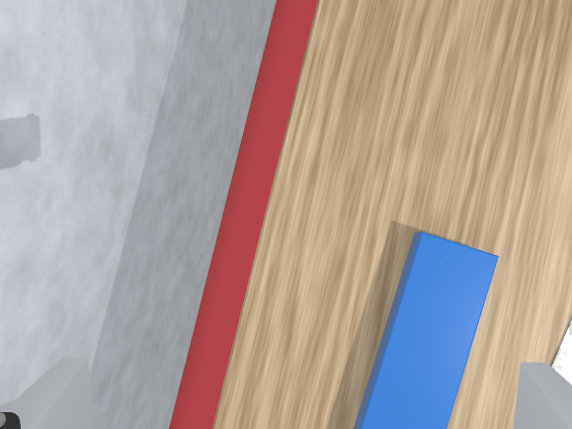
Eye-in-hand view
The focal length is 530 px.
Prompt: distance from camera to the block at column 425, row 344 (millimeters)?
Response: about 366 millimetres

Prompt: How far from the camera would you say point column 507, row 155 is (millimeters)?
Response: about 401 millimetres

Prompt: Tell which is farther away: point column 270, row 126 or point column 53, row 297.
Response: point column 270, row 126

Prompt: how far away is point column 470, row 156 from the camera in this shot
[millimeters]
Response: about 402 millimetres

Prompt: What's the distance from my viewpoint to point column 75, row 110 (millimeters)?
Response: about 503 millimetres

Prompt: What's the depth to point column 113, row 24 (millimeters)?
Response: about 534 millimetres

Prompt: What distance separates point column 548, row 231 from the camera (millimeters)?
Response: about 395 millimetres

